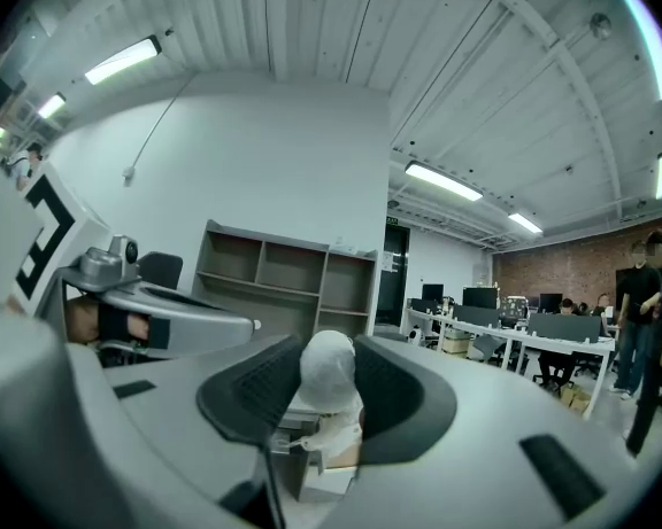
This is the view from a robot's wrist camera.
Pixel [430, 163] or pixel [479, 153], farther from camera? pixel [430, 163]
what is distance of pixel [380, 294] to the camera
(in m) 3.88 m
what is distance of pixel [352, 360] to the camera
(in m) 0.10 m
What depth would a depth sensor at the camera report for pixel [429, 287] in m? 3.22 m
